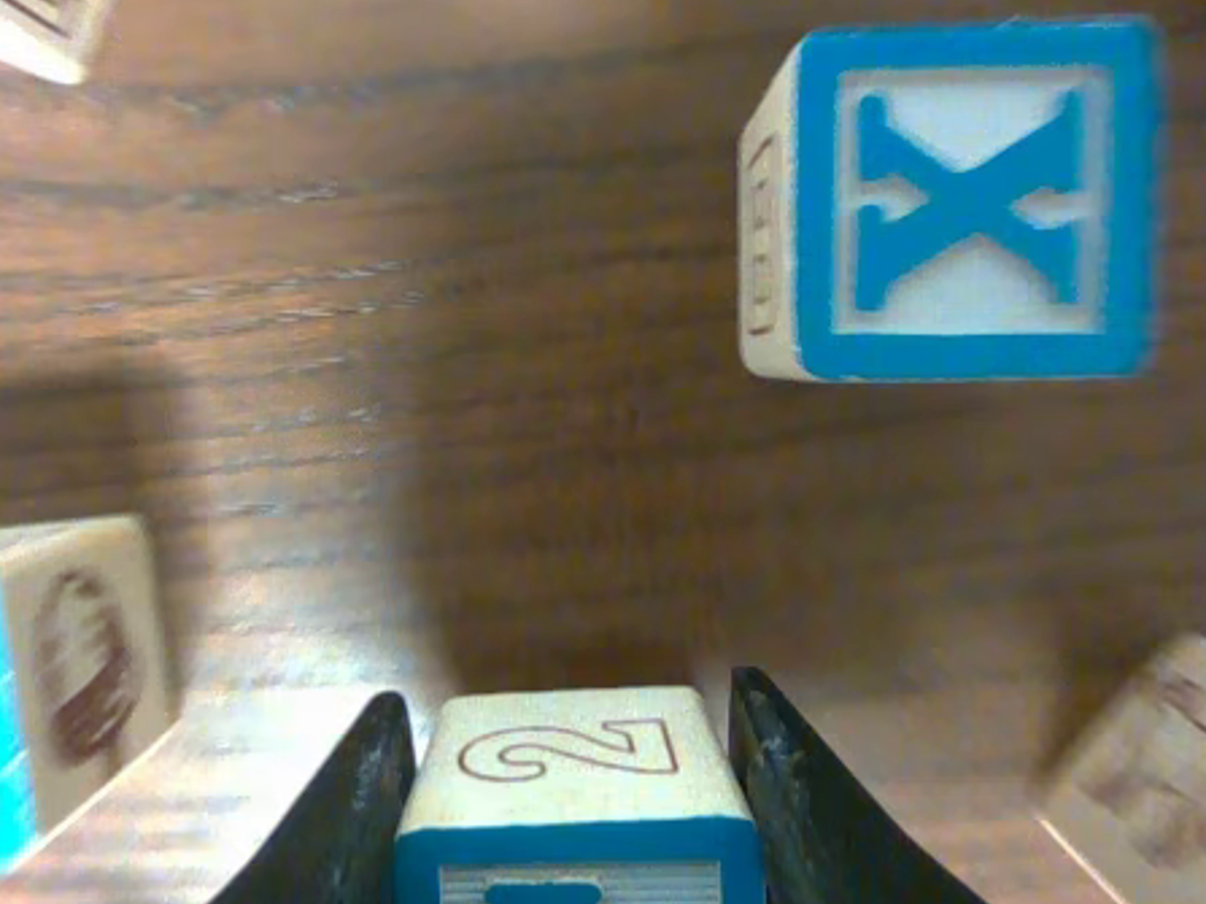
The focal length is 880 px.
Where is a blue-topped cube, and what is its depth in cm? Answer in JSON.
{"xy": [951, 144], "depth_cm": 7.5}
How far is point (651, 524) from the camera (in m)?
0.109
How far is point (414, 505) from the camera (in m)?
0.111
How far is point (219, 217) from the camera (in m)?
0.110
